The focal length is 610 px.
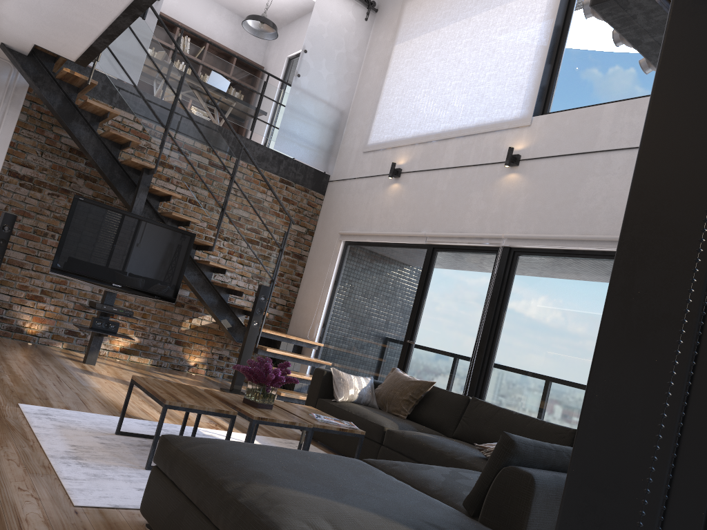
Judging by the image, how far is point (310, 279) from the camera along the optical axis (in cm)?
800

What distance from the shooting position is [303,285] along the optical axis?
8.10 metres

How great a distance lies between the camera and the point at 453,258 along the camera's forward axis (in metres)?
6.13

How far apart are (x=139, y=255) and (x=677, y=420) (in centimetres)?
594

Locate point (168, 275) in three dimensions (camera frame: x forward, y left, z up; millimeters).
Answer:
(6162, 1866, -6)

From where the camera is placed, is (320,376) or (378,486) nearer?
(378,486)

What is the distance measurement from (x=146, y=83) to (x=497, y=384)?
4312 mm

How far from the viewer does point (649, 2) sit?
242 centimetres

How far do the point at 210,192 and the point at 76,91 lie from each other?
5.17 ft

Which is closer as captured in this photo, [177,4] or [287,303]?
[287,303]

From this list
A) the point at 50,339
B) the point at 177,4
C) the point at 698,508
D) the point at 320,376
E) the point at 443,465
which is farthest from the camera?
the point at 177,4

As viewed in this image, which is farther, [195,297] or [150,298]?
[195,297]

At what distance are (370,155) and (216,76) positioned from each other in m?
2.09

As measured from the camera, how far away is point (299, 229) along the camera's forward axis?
809cm

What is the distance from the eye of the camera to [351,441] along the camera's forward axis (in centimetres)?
457

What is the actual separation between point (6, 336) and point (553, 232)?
17.7ft

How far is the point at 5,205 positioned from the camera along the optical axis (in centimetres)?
613

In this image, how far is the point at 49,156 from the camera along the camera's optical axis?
20.7 feet

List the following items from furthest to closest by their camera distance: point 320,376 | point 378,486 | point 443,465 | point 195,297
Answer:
point 195,297 → point 320,376 → point 443,465 → point 378,486

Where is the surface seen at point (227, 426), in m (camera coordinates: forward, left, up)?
(4.67, 0.96, -1.16)

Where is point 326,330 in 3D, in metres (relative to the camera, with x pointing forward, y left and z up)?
(7.52, 0.34, -0.69)

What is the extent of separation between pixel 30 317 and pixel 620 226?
18.6 ft

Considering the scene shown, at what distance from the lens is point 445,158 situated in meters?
6.51
